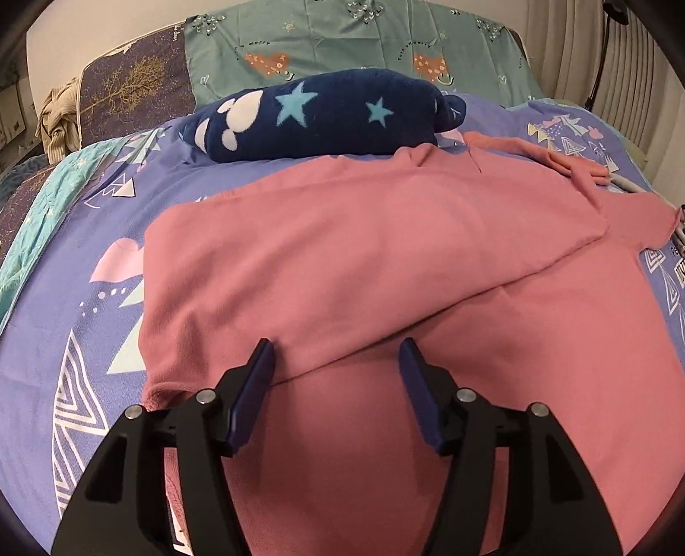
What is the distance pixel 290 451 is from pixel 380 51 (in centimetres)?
105.4

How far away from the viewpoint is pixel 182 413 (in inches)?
2.44

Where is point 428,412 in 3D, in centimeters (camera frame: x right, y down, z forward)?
(2.8, 4.3, 7.4)

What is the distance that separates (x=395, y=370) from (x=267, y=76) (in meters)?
0.91

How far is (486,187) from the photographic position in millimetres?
202

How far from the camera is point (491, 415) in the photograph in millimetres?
63

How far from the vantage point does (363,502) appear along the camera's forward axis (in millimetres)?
72

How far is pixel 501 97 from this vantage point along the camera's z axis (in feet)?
2.44

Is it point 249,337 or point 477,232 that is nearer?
point 249,337

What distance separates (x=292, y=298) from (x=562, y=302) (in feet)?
0.54

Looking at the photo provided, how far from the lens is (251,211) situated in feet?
0.59

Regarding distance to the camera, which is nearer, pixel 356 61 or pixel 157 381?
pixel 157 381

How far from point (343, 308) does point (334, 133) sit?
0.627 ft

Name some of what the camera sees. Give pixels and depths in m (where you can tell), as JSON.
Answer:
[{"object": "purple patterned bedspread", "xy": [82, 299]}, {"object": "pink garment", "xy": [362, 264], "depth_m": 0.144}]

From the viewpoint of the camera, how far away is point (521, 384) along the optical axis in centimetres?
9.6

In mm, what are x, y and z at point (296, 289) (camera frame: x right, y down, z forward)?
(-23, 6, 134)

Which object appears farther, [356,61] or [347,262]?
[356,61]

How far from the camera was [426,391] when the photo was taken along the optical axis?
7.9 cm
